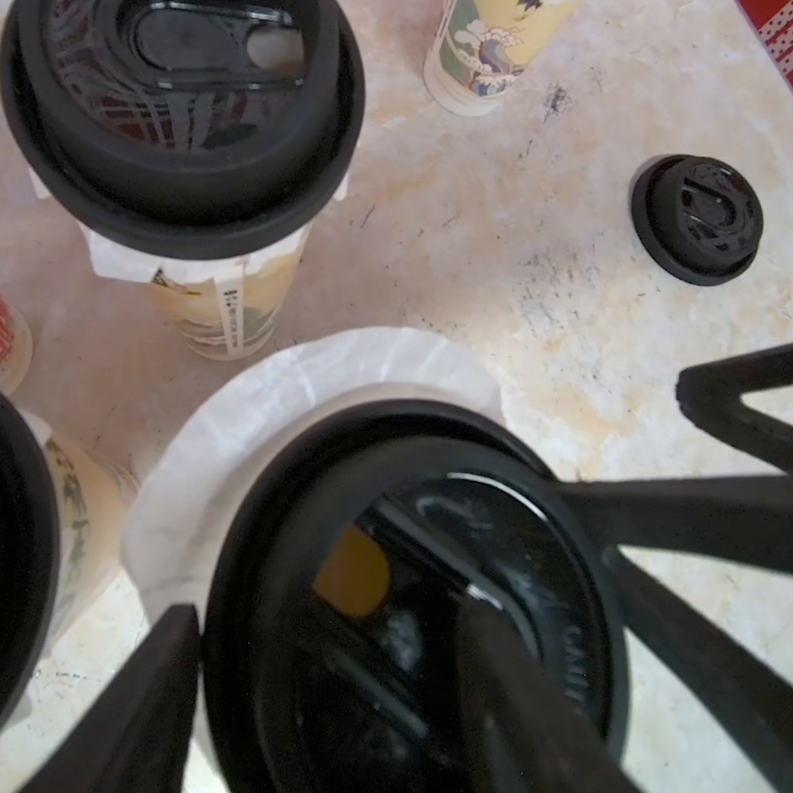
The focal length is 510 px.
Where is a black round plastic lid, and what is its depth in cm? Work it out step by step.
Location: (694, 203)
Opposite edges: (633, 220), (762, 220)
Span in pixels = 762 - 633 = 129 px
Real span ≈ 8.5 cm
Depth = focal length · real span / span in pixels = 510 · 8.5 / 129 = 33.6 cm
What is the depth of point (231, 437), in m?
0.105
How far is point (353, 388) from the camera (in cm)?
10.8
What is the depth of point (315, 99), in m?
0.114
